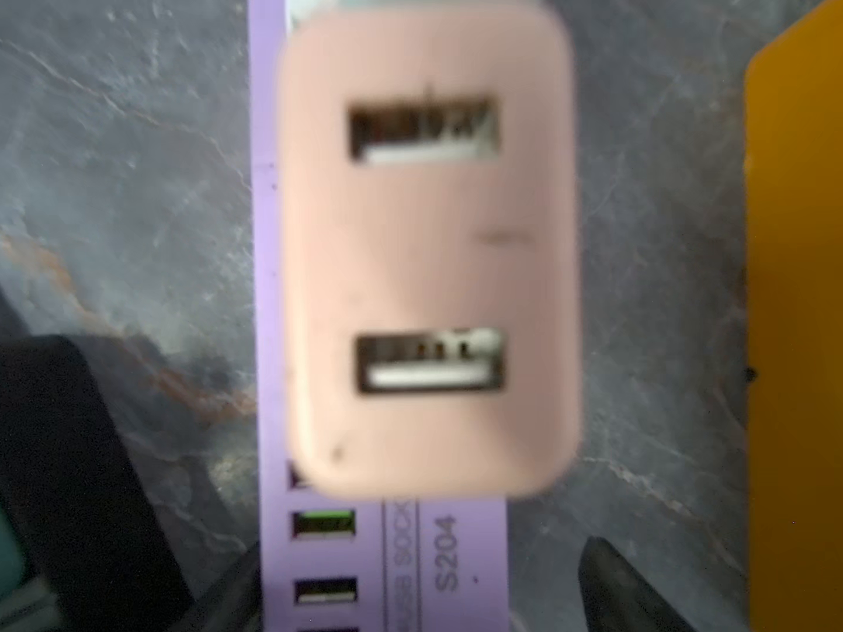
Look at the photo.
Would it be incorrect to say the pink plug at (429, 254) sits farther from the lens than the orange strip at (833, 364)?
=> Yes.
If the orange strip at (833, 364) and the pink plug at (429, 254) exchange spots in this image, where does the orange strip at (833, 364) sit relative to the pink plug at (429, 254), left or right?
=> Left.
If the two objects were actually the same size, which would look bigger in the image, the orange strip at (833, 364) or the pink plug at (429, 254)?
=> The pink plug.
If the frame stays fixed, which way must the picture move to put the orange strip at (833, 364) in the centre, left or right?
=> Left.
